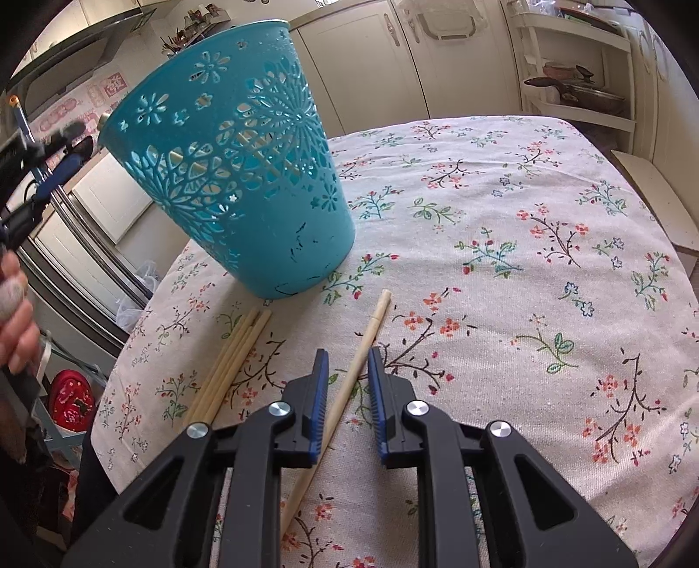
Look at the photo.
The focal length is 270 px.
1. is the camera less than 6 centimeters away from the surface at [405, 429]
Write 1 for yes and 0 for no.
0
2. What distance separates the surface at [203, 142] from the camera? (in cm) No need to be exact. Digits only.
9
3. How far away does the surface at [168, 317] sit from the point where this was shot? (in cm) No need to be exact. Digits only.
22
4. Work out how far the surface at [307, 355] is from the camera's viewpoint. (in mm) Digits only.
146
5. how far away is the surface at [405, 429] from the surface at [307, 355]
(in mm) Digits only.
83
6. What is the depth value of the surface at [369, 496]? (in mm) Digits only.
88
